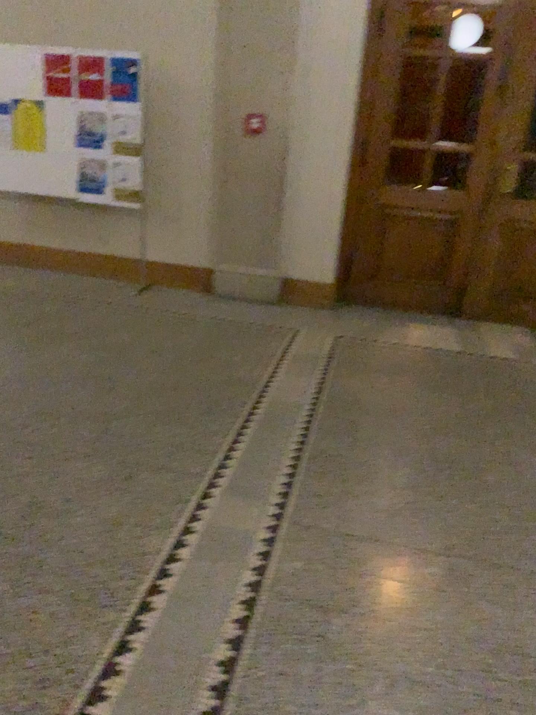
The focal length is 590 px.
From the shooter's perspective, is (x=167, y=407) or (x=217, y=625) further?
(x=167, y=407)

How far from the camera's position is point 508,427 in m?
3.32

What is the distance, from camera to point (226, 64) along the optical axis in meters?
4.77

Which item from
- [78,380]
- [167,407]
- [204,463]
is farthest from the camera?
[78,380]

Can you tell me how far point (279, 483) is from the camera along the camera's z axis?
2.59 meters

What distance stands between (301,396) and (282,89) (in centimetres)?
274

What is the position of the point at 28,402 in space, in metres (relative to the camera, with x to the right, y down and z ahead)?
(-1.24, 0.27, 3.08)

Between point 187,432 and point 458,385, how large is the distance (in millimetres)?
1873

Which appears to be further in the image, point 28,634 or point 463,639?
point 463,639

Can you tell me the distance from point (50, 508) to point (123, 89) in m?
3.80

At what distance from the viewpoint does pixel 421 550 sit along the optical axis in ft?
7.29

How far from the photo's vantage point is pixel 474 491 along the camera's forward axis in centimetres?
265

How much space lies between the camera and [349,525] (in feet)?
7.67

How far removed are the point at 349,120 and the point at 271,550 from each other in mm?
3812

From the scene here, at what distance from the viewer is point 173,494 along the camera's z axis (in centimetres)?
244

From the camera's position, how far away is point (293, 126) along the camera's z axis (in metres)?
4.91

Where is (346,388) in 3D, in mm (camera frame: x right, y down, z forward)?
(488, 237, 3639)

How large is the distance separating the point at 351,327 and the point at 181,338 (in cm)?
146

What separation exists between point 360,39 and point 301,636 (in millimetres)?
4381

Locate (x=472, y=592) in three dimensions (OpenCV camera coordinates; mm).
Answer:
(706, 835, 2037)

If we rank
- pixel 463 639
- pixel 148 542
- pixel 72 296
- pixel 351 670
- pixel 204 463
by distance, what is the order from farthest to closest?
1. pixel 72 296
2. pixel 204 463
3. pixel 148 542
4. pixel 463 639
5. pixel 351 670

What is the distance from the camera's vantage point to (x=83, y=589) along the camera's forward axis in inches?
74.4

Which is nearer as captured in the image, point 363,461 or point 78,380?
point 363,461
